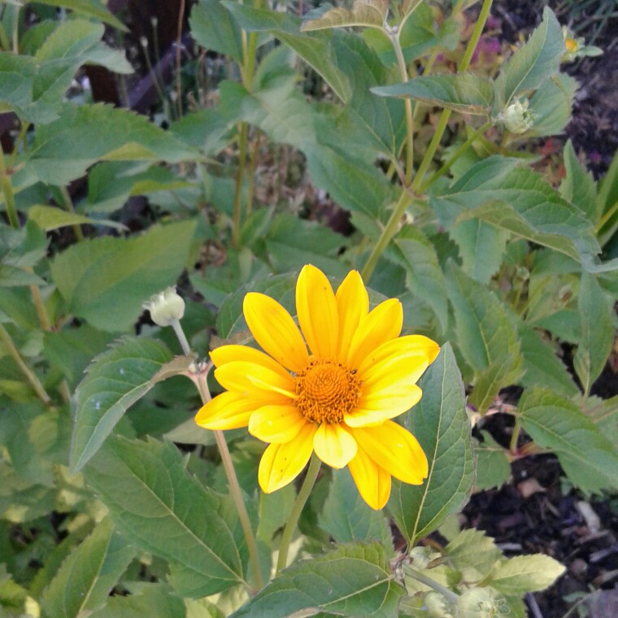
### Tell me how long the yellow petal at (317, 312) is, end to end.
Estimated 3 cm.

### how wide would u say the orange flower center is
Approximately 2 cm.

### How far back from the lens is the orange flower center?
I'd say 26 cm.

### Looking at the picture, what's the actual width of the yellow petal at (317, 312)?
Around 1 cm, I'd say.

